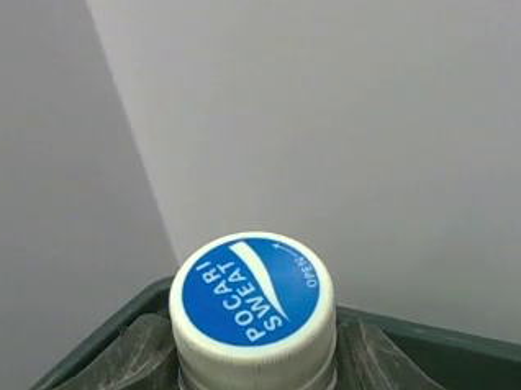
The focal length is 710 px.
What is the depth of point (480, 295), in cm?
40.6
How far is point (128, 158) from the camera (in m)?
0.54
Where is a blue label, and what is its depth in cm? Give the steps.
Position in the image: (253, 287)
Opposite edges: (182, 291), (320, 291)
Size in the image = 320 - 182 = 138 px
True size ≈ 2.4 cm
Distance from the camera = focal length · true size / size in the image = 710 · 2.4 / 138 = 12.3 cm
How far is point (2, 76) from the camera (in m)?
0.45
